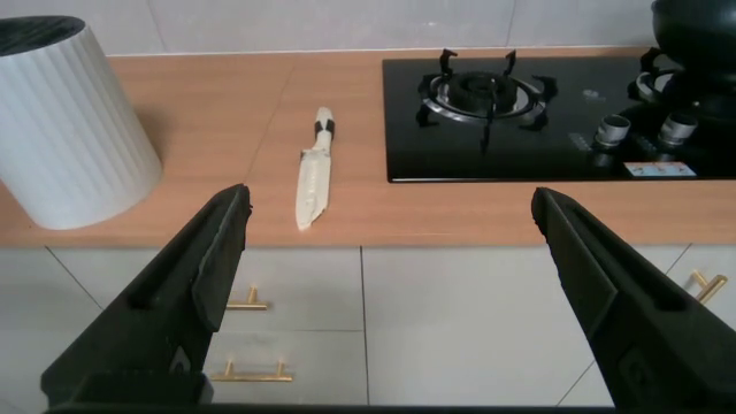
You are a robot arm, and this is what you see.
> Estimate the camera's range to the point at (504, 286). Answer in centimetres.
approximately 50.1 centimetres
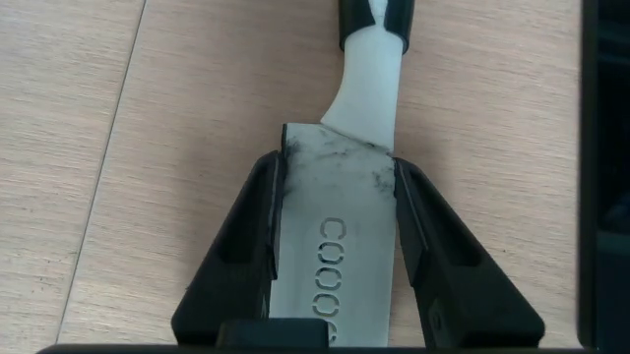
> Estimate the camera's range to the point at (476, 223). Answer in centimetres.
approximately 14.0 centimetres
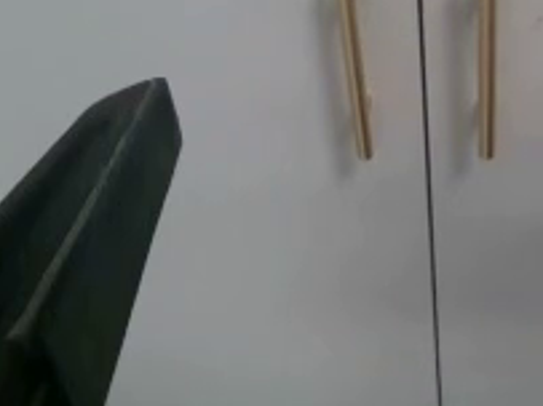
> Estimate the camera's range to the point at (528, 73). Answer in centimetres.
approximately 49.6 centimetres
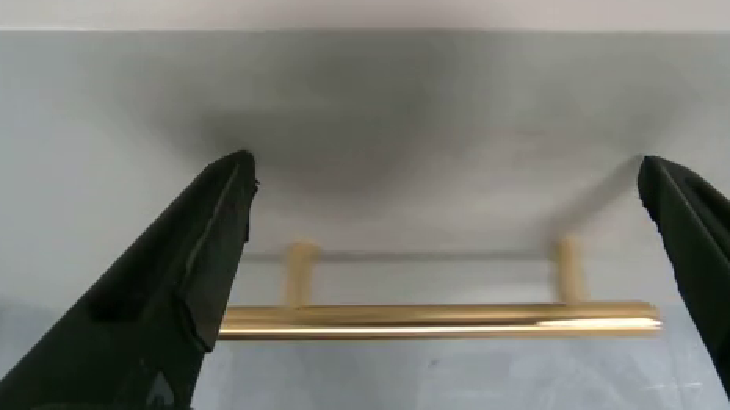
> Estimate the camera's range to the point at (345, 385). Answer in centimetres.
approximately 56.4 centimetres
